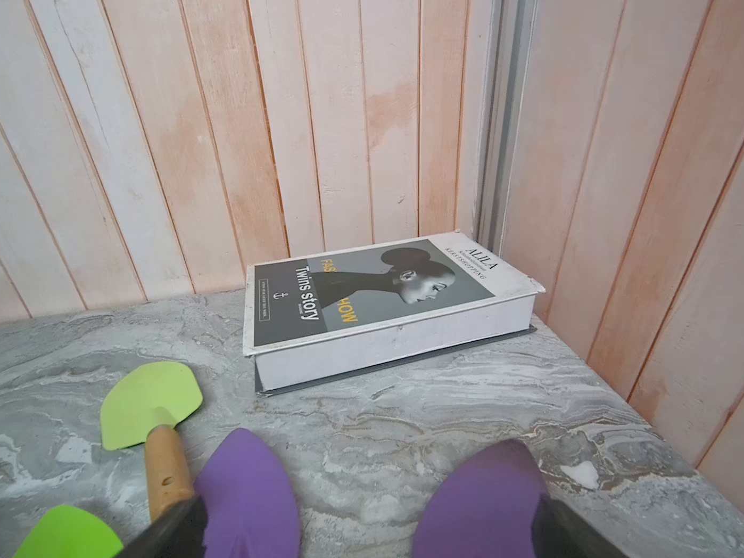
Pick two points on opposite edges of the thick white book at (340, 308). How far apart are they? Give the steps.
Physical size ≈ 27.3 cm
Edges: (244, 332), (512, 267)
Size in pixels = √((512 − 244)² + (332 − 267)²) = 276 px
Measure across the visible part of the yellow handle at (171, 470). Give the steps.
Physical size ≈ 2.6 cm
Edges: (146, 475), (188, 468)
Size in pixels = √((188 − 146)² + (475 − 468)²) = 43 px
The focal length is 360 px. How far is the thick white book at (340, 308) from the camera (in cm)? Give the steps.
Depth = focal length × physical size / size in pixels = 360 × 27.3 / 276 = 35.6 cm
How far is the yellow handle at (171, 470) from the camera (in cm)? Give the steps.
Depth = focal length × physical size / size in pixels = 360 × 2.6 / 43 = 21.8 cm
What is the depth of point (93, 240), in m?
0.452
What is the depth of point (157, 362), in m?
0.341
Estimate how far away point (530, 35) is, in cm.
40.3
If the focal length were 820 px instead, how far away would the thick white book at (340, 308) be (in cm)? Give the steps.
Depth = focal length × physical size / size in pixels = 820 × 27.3 / 276 = 81.1 cm
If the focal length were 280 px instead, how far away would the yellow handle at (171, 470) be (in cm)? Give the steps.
Depth = focal length × physical size / size in pixels = 280 × 2.6 / 43 = 16.9 cm
